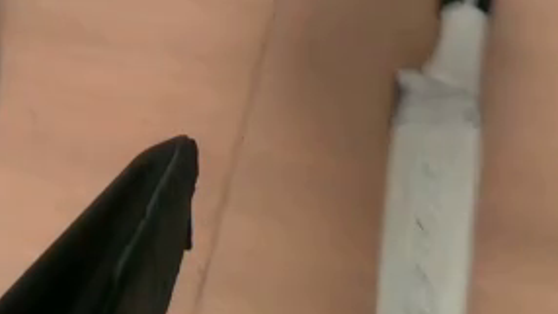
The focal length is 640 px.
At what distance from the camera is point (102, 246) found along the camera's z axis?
98 mm

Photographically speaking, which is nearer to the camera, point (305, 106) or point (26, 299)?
point (26, 299)

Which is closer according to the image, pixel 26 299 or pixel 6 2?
pixel 26 299

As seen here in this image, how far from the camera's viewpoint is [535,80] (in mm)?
313

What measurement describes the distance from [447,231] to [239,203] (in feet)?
0.335

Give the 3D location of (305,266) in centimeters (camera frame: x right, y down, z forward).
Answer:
(1.3, 5.2, 30.3)

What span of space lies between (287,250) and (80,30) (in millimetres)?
164

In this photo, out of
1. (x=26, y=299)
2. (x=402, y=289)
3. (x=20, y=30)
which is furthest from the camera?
(x=20, y=30)

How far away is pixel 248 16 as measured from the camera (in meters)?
0.351

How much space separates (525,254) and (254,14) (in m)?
0.188

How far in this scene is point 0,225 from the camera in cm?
33.4

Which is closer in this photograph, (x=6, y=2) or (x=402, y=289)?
(x=402, y=289)

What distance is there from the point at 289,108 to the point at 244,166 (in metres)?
0.038

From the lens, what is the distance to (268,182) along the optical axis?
0.319 metres

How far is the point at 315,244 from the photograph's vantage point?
30.6cm

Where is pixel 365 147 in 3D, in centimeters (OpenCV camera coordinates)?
(4.4, -0.5, 31.7)

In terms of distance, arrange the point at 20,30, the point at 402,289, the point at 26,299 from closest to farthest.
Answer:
the point at 26,299 < the point at 402,289 < the point at 20,30

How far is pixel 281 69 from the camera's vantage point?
33.8 cm

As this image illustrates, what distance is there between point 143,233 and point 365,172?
220 mm

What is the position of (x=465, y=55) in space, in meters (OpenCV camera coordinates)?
(0.092, -0.050, 0.306)

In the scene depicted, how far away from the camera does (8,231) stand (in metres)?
0.332

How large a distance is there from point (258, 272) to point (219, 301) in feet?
0.072

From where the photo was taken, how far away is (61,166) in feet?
1.111
